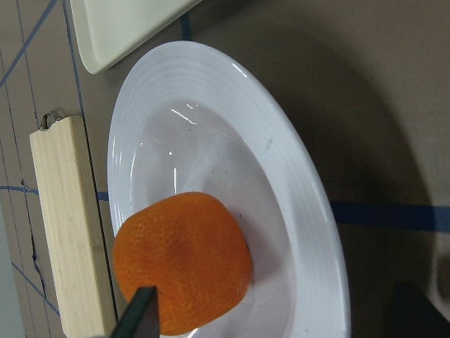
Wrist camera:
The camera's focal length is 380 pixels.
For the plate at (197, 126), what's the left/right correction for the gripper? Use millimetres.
left 39 mm

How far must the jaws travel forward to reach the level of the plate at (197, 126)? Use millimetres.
72 mm

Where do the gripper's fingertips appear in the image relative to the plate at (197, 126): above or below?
below

